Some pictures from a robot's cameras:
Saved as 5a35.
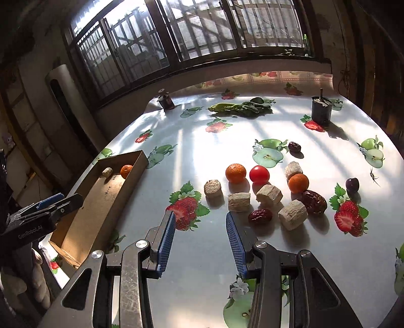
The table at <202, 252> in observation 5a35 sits 7 inches from the camera.
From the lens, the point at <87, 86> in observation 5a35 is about 56 inches away.
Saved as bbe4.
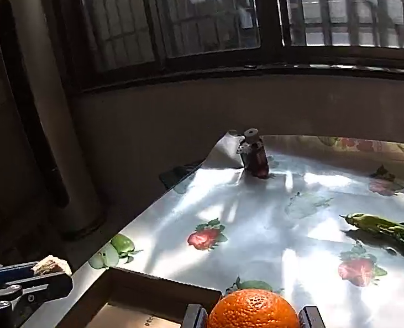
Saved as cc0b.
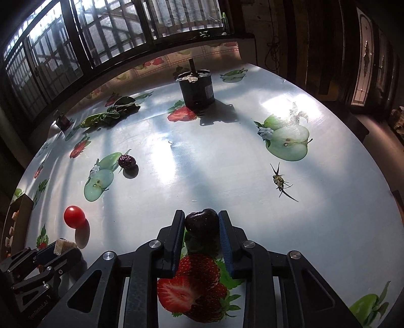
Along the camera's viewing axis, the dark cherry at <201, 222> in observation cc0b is 4 inches out.
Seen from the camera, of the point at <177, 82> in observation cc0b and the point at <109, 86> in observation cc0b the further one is the point at <109, 86> in observation cc0b.
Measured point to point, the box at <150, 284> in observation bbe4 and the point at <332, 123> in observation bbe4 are 43 inches apart.
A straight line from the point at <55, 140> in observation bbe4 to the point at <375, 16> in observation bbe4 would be 71 inches long.
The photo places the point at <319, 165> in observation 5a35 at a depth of 8 inches.
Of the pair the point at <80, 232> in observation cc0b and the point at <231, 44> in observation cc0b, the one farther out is the point at <231, 44> in observation cc0b.
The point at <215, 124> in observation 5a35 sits 16 inches from the camera.
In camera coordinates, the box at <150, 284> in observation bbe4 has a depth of 18 inches.
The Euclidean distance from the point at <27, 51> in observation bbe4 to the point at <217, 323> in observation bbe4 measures 79 inches.
